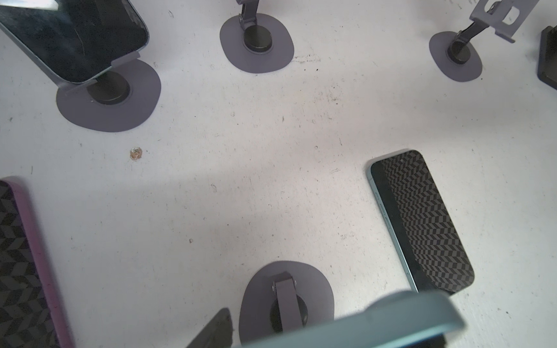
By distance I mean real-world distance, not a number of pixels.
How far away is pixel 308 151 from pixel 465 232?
195 mm

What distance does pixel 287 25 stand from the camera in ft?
0.985

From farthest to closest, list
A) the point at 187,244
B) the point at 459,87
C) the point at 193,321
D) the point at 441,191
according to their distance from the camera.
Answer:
the point at 459,87, the point at 441,191, the point at 187,244, the point at 193,321

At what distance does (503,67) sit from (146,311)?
538 millimetres

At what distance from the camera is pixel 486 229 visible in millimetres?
217

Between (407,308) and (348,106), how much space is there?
24.4cm

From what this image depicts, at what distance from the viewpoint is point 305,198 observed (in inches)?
8.64

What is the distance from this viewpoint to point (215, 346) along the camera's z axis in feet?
0.248

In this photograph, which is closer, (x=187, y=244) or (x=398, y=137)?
(x=187, y=244)

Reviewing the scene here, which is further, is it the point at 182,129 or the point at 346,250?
the point at 182,129

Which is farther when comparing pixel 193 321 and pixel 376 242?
pixel 376 242

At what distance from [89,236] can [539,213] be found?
0.484m

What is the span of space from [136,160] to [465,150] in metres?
0.370

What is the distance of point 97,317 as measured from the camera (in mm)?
179

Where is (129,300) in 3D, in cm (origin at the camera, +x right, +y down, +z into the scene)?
(-11.8, 9.6, 18.3)

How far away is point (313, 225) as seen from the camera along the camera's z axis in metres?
0.210

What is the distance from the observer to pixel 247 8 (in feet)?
0.860

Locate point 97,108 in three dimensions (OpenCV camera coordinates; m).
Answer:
(-0.169, -0.056, 0.240)

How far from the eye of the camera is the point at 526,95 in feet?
0.960

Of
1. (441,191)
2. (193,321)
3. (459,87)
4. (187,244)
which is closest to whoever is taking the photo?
(193,321)

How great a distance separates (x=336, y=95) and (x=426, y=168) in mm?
131

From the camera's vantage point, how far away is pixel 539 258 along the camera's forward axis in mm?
207

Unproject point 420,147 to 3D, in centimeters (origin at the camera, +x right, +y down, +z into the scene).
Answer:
(17.5, -3.1, 24.9)
